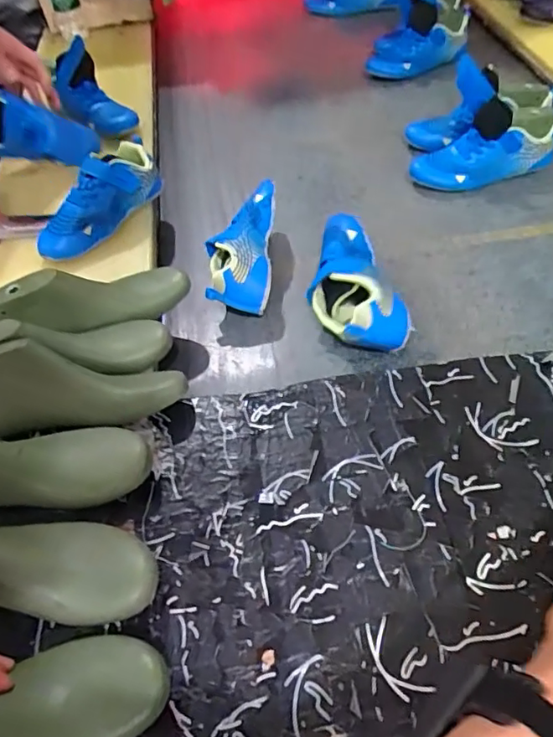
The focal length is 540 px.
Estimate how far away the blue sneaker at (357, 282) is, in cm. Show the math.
Edge pixels: (328, 218), (401, 349)
Physical size across the view ≈ 19.2 cm
Size in the image = √((401 − 328)² + (349 − 218)²) = 150 px
Depth = focal length × physical size / size in the image = 540 × 19.2 / 150 = 69.1 cm
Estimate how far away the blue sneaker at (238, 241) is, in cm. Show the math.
Edge pixels: (264, 180), (258, 316)
Physical size across the view ≈ 19.3 cm
Size in the image = √((264 − 258)² + (316 − 180)²) = 136 px
Depth = focal length × physical size / size in the image = 540 × 19.3 / 136 = 76.6 cm
